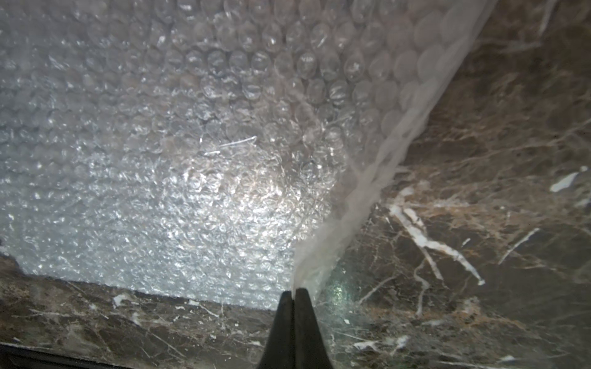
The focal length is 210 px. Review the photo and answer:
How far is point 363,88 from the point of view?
9.5 cm

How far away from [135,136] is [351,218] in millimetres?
133

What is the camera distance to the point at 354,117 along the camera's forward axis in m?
0.100

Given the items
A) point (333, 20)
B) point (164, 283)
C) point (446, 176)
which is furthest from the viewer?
point (164, 283)

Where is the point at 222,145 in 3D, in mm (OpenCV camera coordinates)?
(-40, -19, 114)

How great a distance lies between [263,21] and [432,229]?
133 mm

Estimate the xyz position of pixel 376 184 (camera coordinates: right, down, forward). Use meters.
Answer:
(0.045, 0.001, 0.113)

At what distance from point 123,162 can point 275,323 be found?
4.94 inches

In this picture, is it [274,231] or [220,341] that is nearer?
[274,231]

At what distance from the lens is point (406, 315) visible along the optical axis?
151 mm

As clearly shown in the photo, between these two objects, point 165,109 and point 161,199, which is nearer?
point 165,109

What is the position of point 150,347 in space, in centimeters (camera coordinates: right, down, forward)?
(-15.1, 16.0, 21.6)

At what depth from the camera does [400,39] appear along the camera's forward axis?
0.086 meters

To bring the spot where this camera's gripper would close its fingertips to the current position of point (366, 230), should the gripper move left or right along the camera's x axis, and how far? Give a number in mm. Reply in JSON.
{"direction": "right", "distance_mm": 43}

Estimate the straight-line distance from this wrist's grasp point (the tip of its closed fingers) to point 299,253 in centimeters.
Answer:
4.5

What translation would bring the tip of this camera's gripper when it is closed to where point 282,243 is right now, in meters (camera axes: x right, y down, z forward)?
(-0.008, -0.014, 0.042)

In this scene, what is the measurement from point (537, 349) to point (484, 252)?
0.332 feet

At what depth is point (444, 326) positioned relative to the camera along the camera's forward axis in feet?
0.495

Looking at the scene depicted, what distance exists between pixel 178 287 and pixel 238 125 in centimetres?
14.0

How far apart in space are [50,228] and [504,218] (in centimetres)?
30.5

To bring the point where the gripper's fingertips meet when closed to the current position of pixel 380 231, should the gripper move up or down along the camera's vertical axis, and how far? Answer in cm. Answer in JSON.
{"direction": "up", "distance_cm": 2.4}

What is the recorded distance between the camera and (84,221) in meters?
0.151

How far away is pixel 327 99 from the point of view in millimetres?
98

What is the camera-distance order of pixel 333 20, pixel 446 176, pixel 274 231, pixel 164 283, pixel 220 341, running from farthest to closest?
pixel 220 341
pixel 164 283
pixel 274 231
pixel 446 176
pixel 333 20

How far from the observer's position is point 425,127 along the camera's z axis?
0.098 m

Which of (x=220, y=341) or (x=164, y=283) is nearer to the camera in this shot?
(x=164, y=283)

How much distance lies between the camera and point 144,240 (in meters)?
0.152
